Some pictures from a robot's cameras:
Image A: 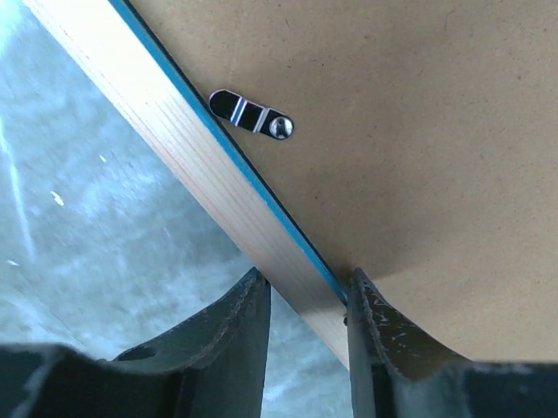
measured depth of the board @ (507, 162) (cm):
13.4
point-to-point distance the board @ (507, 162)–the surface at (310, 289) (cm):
7.8
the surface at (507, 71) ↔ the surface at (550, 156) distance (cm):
3.5
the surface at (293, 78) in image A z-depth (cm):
11.9
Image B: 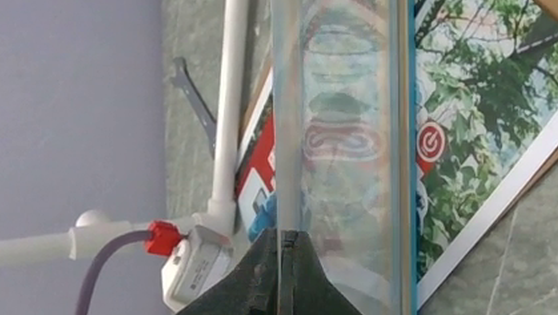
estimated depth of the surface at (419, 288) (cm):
41.6
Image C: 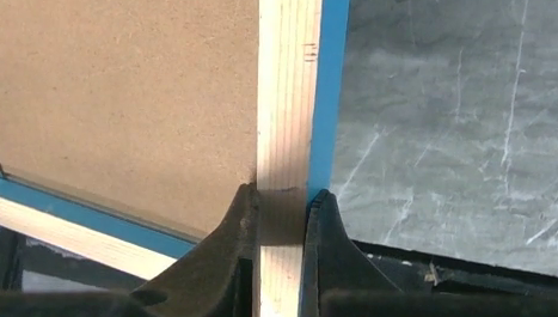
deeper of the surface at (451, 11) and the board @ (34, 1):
surface at (451, 11)
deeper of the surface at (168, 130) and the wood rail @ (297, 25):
surface at (168, 130)
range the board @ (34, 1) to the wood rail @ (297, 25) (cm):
9.3
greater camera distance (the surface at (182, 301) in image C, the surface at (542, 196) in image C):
surface at (542, 196) in image C
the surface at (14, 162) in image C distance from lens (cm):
19.9
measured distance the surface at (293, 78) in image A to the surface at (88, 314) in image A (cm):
11.1
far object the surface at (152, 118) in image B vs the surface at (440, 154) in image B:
surface at (152, 118) in image B
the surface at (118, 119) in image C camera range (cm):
16.4
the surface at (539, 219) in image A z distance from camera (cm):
14.6
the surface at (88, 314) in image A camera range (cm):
16.1
